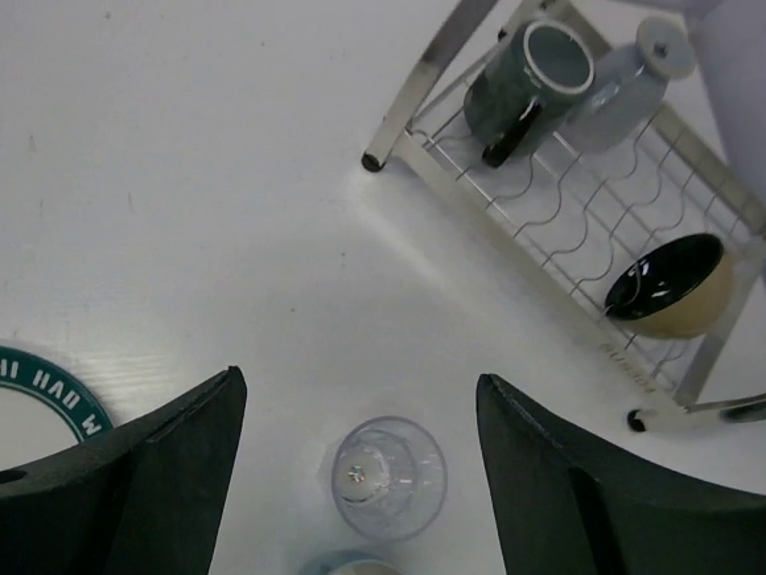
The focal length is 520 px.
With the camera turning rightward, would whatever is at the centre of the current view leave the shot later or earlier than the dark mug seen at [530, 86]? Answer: earlier
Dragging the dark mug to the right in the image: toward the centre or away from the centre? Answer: away from the centre
